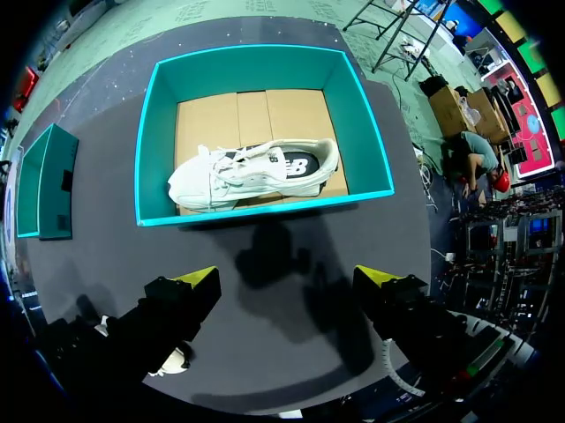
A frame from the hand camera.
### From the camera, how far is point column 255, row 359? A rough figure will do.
Its depth is about 308 mm.

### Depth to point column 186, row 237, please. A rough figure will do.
Approximately 321 mm.

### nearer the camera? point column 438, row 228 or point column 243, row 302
The closer one is point column 243, row 302.

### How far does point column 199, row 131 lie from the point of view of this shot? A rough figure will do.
Close to 341 mm.

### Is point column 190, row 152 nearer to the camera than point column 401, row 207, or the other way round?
That's point column 190, row 152.

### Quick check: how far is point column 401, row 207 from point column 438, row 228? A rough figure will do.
I get 1526 mm.

